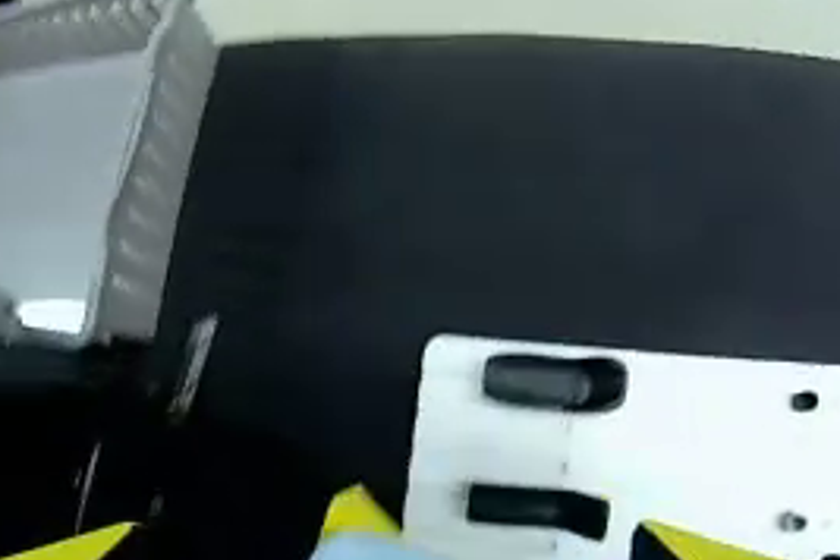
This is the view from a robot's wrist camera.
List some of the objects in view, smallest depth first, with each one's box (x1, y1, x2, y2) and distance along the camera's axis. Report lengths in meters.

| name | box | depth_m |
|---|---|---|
| black handle | [466, 484, 610, 541] | 0.281 |
| black handle | [481, 352, 629, 412] | 0.305 |

